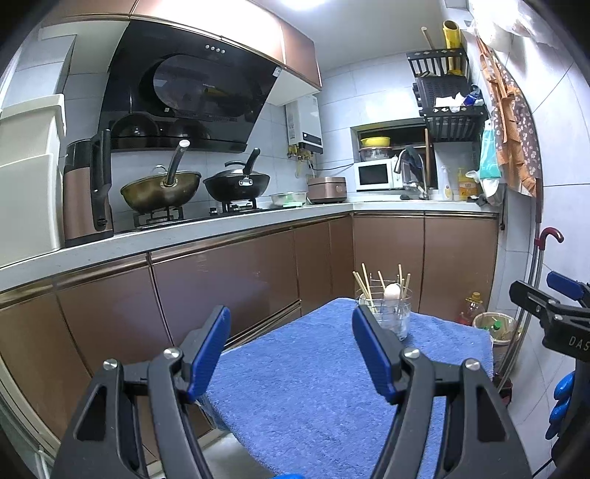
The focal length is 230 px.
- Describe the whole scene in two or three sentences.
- This is a kitchen with glossy brown cabinets, a light countertop and white tiled walls. Two pans sit on the stove beneath a black range hood, and a white microwave stands near the sink at the back. In front, a table covered with blue cloth holds a clear container of utensils, with black and blue gripper fingers in the foreground.
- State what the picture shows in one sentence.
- A kitchen with brown cabinets, a stove with two pans and a blue-covered table, seen from behind black robotic grippers with blue pads.
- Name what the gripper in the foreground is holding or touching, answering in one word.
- Nothing
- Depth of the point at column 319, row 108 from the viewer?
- 1868mm
